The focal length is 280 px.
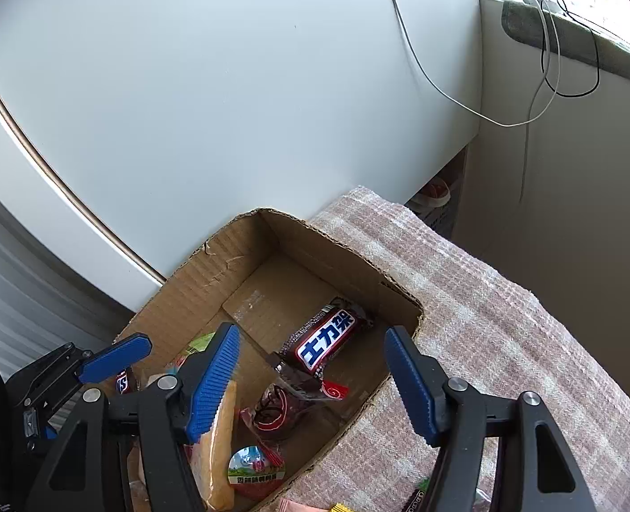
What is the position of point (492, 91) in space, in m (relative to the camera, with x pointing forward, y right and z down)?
(0.379, 0.346, -0.320)

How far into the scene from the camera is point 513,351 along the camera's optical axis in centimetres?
15.9

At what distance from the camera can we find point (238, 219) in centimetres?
22.3

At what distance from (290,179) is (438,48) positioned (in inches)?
11.30

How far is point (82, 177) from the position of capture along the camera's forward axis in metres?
0.129

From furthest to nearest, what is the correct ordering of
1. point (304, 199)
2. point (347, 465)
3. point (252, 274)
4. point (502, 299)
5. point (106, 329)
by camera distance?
point (106, 329), point (304, 199), point (252, 274), point (502, 299), point (347, 465)

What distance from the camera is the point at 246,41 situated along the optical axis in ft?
0.494

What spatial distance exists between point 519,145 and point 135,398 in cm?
63.6

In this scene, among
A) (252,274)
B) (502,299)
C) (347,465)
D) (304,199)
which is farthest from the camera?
(304,199)

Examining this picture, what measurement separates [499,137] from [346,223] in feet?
1.476

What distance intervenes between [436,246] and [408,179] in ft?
0.691

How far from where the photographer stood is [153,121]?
0.146 metres

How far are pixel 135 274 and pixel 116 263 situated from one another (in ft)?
0.069

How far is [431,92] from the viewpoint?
0.312 metres

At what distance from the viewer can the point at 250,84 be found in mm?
176

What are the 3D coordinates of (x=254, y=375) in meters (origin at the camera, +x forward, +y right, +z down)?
(0.201, -0.048, 0.095)

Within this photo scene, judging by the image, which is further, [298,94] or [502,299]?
[298,94]

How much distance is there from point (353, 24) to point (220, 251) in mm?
248

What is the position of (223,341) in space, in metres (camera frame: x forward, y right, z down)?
(0.099, -0.036, 0.033)

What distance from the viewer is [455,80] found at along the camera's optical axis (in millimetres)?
328

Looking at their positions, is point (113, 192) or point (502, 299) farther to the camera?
point (502, 299)

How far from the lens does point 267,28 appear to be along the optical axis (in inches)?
5.98
